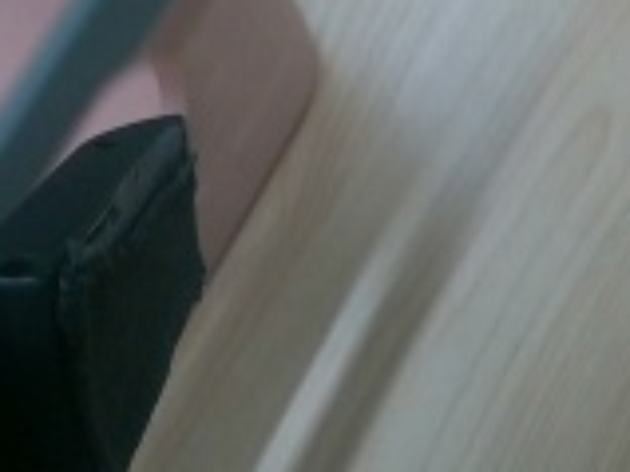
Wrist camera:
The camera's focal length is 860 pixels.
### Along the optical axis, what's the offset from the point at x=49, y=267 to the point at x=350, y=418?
~118 millimetres.

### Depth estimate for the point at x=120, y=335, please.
~85 millimetres.

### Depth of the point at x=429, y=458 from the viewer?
~185 millimetres.

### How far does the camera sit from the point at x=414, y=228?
~201 millimetres.

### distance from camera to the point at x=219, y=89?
~181 millimetres.

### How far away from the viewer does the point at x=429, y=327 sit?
~193 millimetres.

